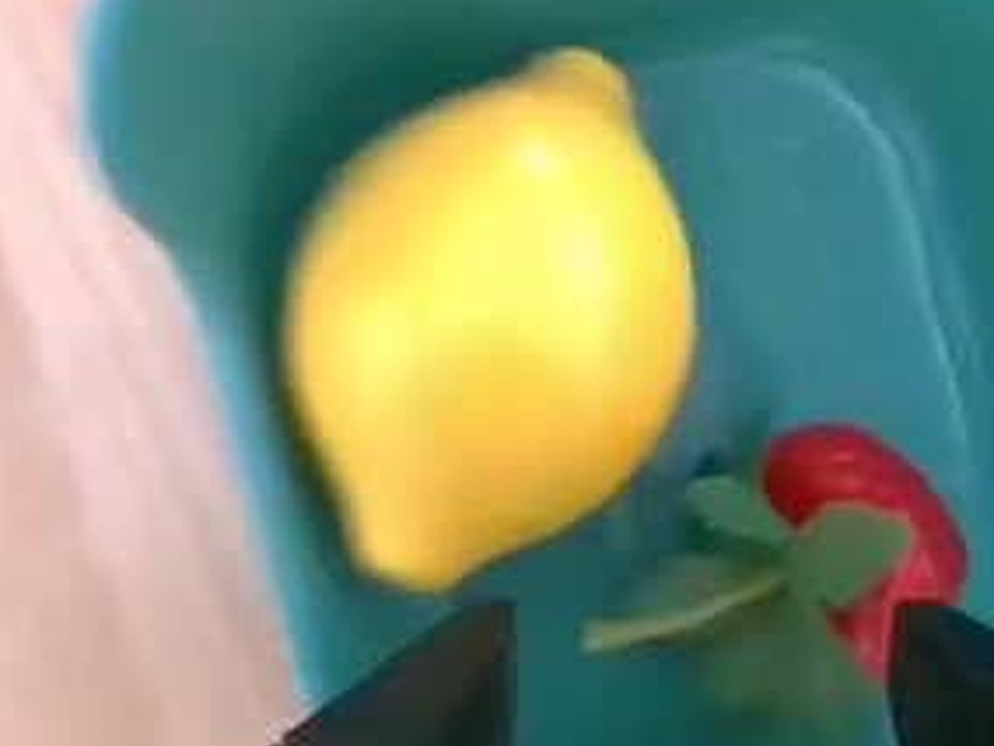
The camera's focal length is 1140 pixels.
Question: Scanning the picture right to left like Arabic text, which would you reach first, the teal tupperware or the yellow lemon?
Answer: the teal tupperware

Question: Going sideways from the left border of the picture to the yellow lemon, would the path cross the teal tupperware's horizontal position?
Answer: no

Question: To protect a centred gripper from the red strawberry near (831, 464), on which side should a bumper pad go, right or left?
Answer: right

